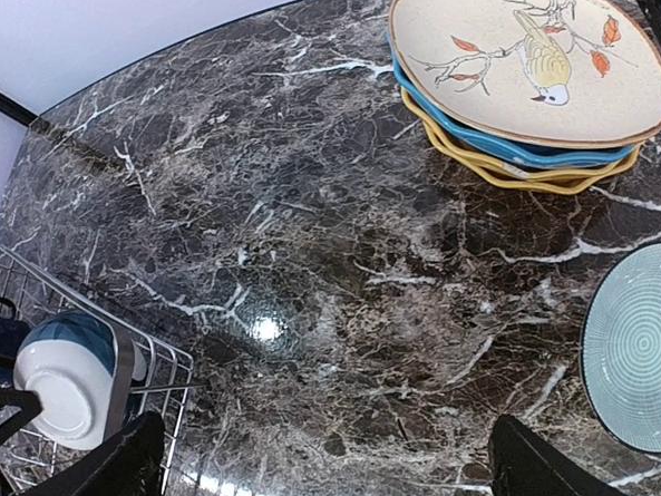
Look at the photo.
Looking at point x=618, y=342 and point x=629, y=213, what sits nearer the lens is point x=618, y=342.
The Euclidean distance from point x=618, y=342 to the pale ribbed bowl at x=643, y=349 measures 2.1 centimeters.
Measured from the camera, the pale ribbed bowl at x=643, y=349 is 17.4 centimeters away.
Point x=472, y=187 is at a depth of 26.2 centimeters.
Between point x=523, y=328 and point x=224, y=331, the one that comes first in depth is point x=523, y=328.
